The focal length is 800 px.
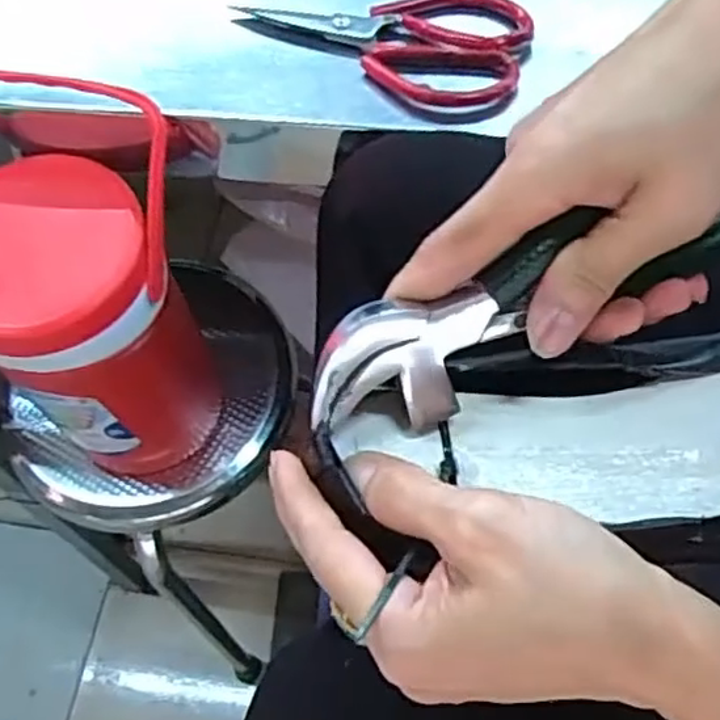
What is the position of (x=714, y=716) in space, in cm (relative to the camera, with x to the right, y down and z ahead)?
(9.7, 9.8, 21.1)

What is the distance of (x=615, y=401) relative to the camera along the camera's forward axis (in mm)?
278

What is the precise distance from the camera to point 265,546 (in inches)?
45.47

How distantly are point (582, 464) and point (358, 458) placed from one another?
0.076 m

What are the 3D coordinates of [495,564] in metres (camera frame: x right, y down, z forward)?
(0.037, 0.056, 0.215)

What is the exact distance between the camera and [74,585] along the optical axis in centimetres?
114.5

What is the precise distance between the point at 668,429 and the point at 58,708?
3.441ft

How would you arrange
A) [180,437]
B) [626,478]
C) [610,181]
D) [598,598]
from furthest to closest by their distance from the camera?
[180,437]
[626,478]
[610,181]
[598,598]

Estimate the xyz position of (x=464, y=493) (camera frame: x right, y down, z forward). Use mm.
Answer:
(31, 39, 230)

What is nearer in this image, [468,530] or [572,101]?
[468,530]

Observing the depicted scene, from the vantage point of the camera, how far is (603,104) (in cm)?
23.5

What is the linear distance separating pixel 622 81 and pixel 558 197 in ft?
0.121

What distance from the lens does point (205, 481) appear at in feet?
2.330

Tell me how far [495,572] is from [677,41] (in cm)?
15.7

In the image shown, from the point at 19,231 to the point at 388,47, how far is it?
0.886 ft

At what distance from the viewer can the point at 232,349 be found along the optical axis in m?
0.753

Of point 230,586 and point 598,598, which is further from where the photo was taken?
point 230,586

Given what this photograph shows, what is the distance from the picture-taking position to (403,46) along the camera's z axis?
1.760 feet

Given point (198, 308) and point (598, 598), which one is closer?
point (598, 598)

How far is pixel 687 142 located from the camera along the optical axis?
8.88 inches

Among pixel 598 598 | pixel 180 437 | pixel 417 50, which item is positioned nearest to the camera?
pixel 598 598

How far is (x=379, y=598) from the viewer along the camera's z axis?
23.1 cm

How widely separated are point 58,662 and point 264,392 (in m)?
0.617
